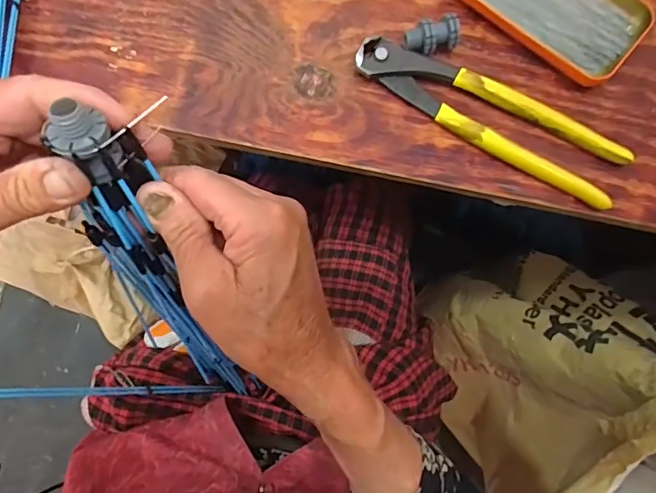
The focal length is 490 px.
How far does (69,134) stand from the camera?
202 mm

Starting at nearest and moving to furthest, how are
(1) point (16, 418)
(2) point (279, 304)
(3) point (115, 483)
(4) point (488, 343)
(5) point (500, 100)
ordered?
(2) point (279, 304)
(5) point (500, 100)
(3) point (115, 483)
(4) point (488, 343)
(1) point (16, 418)

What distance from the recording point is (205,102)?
36.3cm

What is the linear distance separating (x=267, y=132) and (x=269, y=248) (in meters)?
0.156

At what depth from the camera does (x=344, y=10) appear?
1.241 ft

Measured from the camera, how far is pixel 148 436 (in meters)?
0.426

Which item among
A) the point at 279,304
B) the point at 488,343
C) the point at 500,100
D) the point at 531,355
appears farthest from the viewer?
the point at 488,343

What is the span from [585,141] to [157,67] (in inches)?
12.61

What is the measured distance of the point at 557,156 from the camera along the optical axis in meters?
0.359

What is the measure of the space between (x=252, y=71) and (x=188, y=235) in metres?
0.185

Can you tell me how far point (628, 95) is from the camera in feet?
1.200

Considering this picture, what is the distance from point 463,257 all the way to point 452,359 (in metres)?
0.227

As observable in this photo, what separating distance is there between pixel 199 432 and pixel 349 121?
11.52 inches

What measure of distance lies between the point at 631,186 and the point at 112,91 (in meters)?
0.386

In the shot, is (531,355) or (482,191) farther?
(531,355)

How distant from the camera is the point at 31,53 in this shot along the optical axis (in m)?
0.370

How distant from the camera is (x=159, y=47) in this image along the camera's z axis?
372 millimetres

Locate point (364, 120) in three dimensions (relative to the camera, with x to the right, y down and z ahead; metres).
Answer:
(0.027, -0.093, 0.358)

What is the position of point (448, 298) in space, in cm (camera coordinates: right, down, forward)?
(21.7, 9.3, 88.3)

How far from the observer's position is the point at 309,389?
0.777 feet

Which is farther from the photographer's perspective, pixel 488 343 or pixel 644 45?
pixel 488 343

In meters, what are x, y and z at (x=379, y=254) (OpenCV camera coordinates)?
(0.058, 0.009, 0.555)

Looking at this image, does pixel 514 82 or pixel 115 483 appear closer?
pixel 514 82
